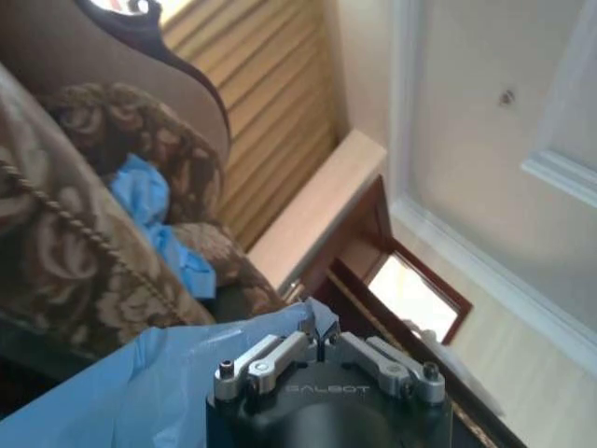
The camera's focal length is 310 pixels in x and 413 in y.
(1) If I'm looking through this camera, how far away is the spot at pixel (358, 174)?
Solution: 307.1 centimetres
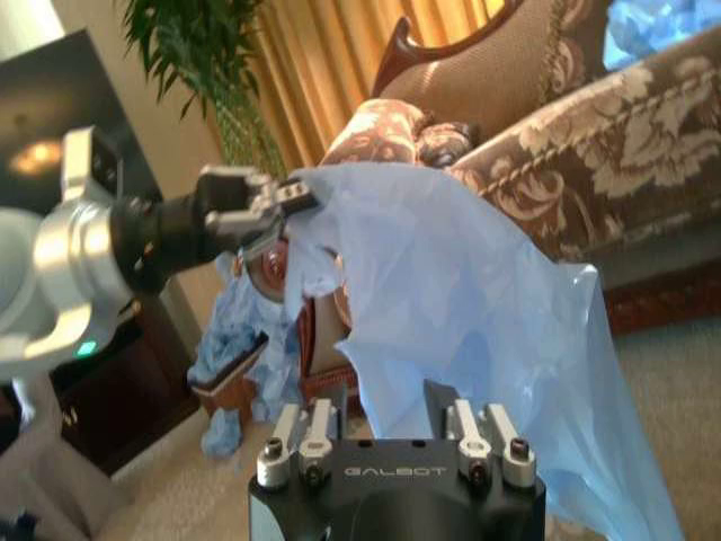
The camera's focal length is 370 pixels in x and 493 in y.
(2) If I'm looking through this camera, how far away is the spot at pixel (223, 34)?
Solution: 195.7 centimetres
